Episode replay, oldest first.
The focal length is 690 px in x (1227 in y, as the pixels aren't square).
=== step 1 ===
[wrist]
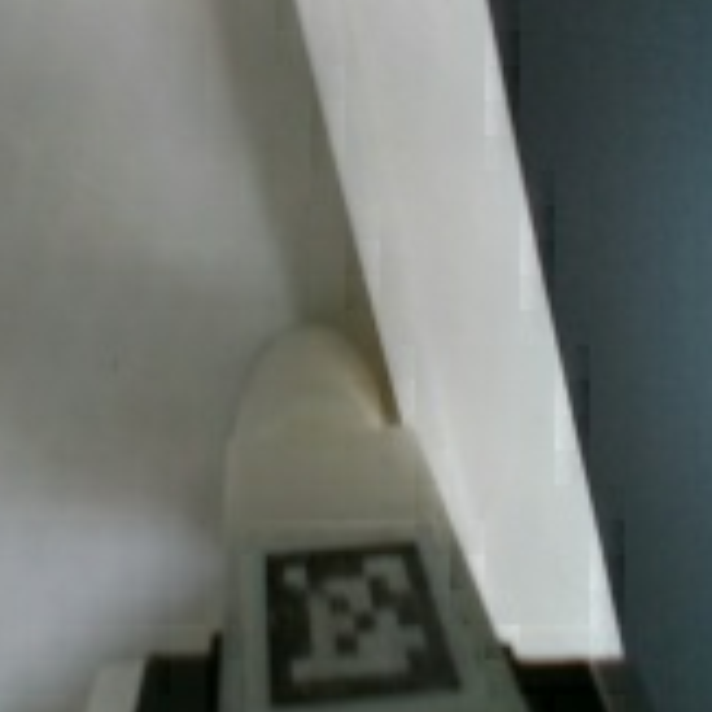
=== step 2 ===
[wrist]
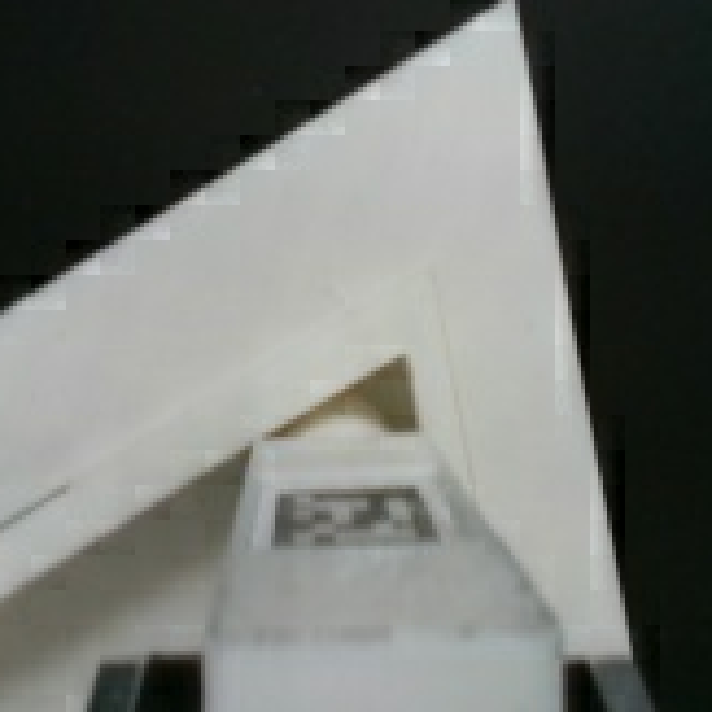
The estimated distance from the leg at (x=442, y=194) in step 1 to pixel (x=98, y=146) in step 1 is 6.8 centimetres.
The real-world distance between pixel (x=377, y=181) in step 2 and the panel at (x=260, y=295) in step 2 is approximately 2.4 centimetres.
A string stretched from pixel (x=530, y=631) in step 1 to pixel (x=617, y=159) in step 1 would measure 5.8 centimetres.
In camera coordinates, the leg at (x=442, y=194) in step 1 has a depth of 11.3 centimetres.
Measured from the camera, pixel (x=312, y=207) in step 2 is 12.0 centimetres away.
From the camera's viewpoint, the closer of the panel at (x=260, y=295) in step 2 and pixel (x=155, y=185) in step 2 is the panel at (x=260, y=295) in step 2.
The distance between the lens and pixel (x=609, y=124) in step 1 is 14.3 centimetres.
